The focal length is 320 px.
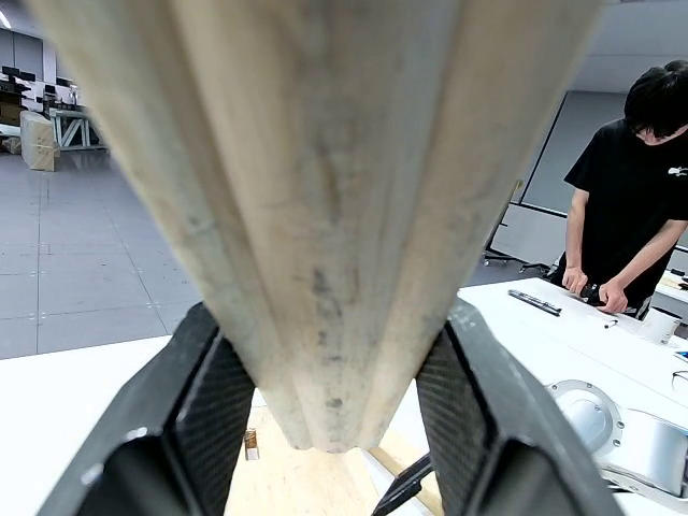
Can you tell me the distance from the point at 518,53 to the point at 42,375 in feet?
1.686

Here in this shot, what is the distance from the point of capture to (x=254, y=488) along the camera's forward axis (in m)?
0.287

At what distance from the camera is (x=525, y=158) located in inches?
2.46

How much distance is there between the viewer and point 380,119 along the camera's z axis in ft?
0.171

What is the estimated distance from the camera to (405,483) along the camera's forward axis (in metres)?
0.303

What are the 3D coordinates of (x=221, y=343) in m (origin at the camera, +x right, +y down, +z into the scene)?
(-0.025, 0.014, 0.066)

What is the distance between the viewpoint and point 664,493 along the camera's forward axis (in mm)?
224

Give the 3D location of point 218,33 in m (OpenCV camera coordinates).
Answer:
(-0.018, -0.034, 0.047)

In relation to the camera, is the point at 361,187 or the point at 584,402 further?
the point at 584,402

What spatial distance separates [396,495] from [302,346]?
0.302 metres

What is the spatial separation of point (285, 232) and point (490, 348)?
0.150 feet

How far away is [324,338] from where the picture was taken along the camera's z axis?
2.59 inches

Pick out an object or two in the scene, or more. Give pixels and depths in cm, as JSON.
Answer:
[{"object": "leg", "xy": [323, 214], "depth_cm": 5.9}]

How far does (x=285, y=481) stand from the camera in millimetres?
299

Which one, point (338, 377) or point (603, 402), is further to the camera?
point (603, 402)

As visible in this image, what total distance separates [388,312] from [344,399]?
3.6 centimetres

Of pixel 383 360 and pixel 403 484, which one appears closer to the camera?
pixel 383 360

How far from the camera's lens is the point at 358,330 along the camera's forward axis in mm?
65
